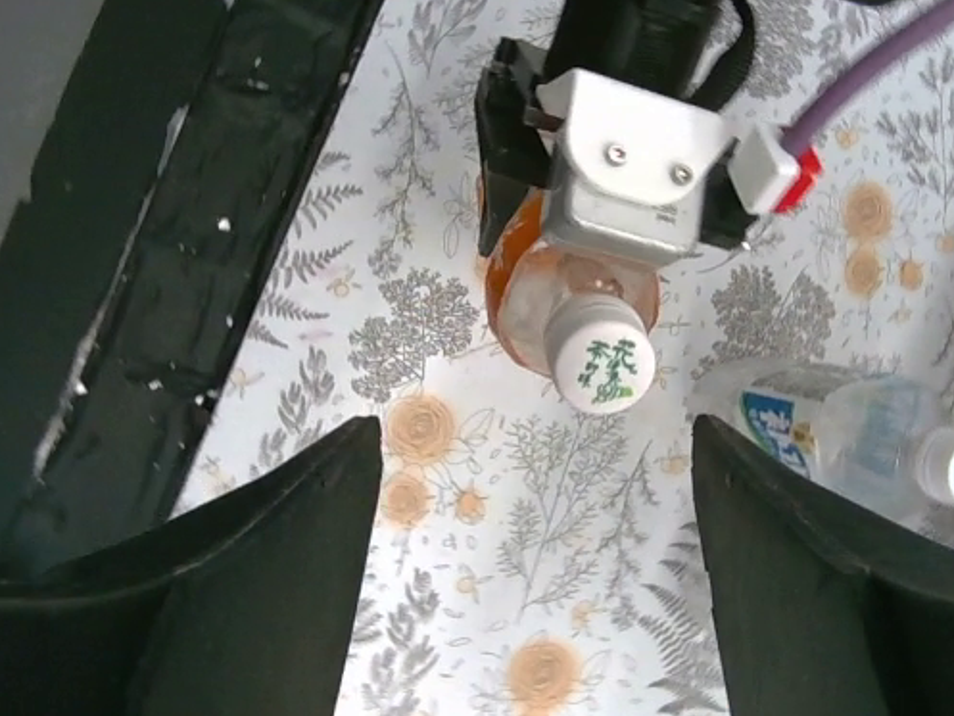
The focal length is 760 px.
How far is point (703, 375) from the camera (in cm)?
47.3
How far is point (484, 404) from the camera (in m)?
0.445
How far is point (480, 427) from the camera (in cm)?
44.5
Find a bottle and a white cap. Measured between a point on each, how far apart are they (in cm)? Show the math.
Bottle: at (876, 438), depth: about 33.1 cm
White cap: at (599, 348), depth: about 20.9 cm
Gap across the image: about 13.8 cm
Depth gap = 33.1 - 20.9 = 12.2 cm
Distance = sqrt(gap across the image^2 + depth gap^2) = sqrt(13.8^2 + 12.2^2) = 18.4 cm
